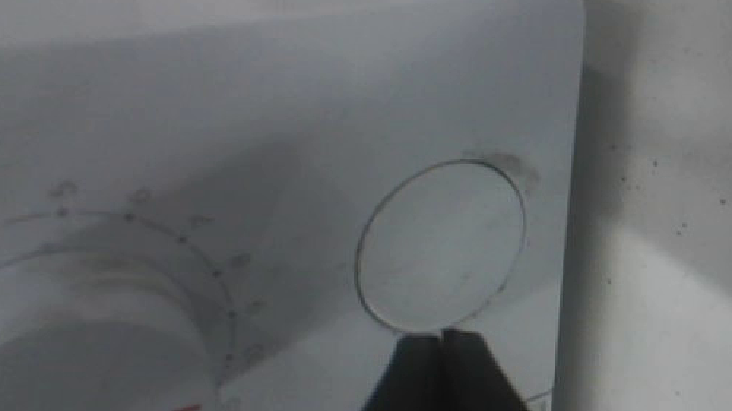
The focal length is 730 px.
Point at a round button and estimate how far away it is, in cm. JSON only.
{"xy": [443, 247], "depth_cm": 13.3}
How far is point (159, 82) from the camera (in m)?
0.099
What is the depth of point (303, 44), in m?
0.107
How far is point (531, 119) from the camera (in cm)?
13.2
